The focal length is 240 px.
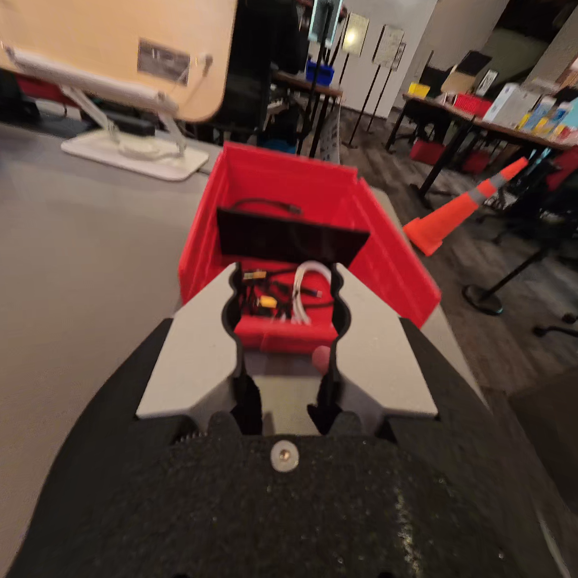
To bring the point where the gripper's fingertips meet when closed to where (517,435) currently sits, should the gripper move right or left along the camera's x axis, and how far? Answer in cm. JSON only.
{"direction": "right", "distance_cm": 92.5}

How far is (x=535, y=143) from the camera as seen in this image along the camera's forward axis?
204.6 cm

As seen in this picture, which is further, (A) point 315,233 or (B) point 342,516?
(A) point 315,233

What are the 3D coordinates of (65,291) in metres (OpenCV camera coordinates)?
(-0.228, 0.002, 0.248)

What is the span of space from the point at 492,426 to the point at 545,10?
7910 millimetres

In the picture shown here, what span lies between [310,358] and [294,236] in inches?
5.97

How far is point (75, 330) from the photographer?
0.733ft

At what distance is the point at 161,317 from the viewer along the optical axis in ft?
0.825

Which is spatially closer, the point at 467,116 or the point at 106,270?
the point at 106,270

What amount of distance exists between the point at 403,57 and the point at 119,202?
692.2cm

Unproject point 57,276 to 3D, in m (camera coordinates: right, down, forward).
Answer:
(-0.246, -0.013, 0.258)

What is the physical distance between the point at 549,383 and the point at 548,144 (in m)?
2.030

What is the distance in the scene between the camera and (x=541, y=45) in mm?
4484

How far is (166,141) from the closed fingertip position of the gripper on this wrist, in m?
0.602

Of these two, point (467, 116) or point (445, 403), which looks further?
point (467, 116)

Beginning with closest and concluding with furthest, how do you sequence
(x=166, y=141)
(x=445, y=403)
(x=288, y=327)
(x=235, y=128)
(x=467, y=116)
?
(x=445, y=403) < (x=288, y=327) < (x=166, y=141) < (x=235, y=128) < (x=467, y=116)

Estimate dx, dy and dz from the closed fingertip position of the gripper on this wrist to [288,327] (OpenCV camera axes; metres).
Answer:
(0.000, 0.049, 0.056)

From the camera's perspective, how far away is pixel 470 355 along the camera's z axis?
1.219 metres

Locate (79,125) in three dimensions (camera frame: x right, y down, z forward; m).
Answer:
(-0.452, -0.354, 0.523)

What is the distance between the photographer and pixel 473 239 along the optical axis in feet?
7.181

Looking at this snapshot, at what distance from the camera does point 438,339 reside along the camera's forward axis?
1.037ft

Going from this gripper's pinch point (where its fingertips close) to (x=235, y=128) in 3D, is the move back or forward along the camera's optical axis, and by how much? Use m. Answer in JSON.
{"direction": "forward", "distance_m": 1.411}

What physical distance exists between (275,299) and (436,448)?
237 mm

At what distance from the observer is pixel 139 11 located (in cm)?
33.0

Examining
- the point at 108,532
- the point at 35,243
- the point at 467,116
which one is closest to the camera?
the point at 108,532

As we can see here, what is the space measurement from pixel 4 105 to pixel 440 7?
7250 mm

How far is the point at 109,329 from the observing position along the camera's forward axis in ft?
0.756
